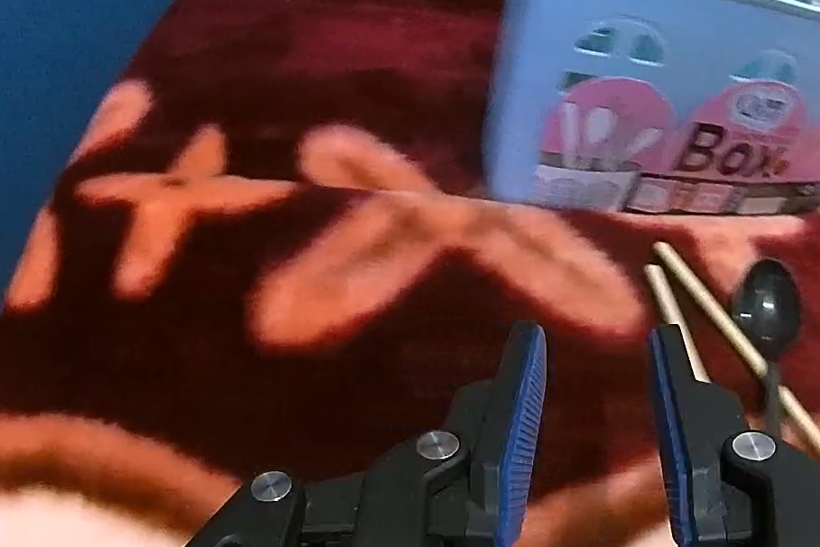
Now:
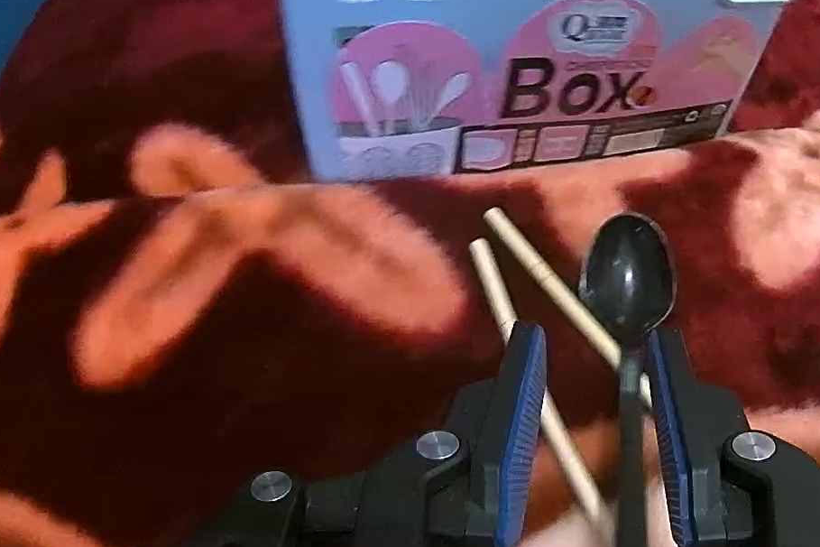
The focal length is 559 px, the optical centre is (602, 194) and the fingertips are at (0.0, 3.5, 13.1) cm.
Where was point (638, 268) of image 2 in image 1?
[778, 301]
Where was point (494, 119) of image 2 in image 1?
[667, 170]
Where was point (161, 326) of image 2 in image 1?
[355, 300]
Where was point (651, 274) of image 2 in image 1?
[787, 308]
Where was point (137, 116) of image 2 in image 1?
[304, 112]
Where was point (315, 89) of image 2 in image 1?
[524, 120]
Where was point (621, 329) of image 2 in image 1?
[767, 347]
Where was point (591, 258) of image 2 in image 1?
[742, 290]
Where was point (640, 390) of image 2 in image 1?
[779, 393]
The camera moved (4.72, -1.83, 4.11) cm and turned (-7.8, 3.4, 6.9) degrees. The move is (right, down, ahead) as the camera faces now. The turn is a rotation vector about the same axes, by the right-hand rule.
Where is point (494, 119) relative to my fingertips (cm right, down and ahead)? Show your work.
Same point in image 1: (667, 170)
Lens distortion: small
Without the rotation = (667, 170) rotated by (7.8, -3.4, -6.9) degrees = (626, 88)
Disparity in x = 626 - 494 = 132 px
Pixels from centre = 626 - 602 = 24 px
Depth = (focal length * move right - pixels from centre * move ahead) / disparity = (559 * 4.72 - 24 * 4.11) / 132 = (2638.48 - 98.64) / 132 = 2539.84 / 132 = 19.2 cm
Right of the camera = (x - centre x) * depth / focal length = (494 - 602) * 19.2 / 559 = -3.7 cm
Down from the camera = (y - centre y) * depth / focal length = (119 - 194) * 19.2 / 559 = -2.6 cm
From the fingertips = (right, down, depth) - fingertips = (-3.7, -2.6, 19.2) - (0.0, 3.5, 13.1) = (-3.7, -6.1, 6.1) cm
Between the fingers? no
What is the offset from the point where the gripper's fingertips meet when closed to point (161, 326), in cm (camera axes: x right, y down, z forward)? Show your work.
Same point in image 1: (355, 300)
Lens distortion: too large to triangulate
Depth ~ 12.9 cm
Right of the camera ~ -13.6 cm
Down from the camera ~ 4.1 cm
From the fingertips = (right, down, depth) - fingertips = (-13.6, 4.1, 12.9) - (0.0, 3.5, 13.1) = (-13.6, 0.6, -0.2) cm
Between the fingers? no
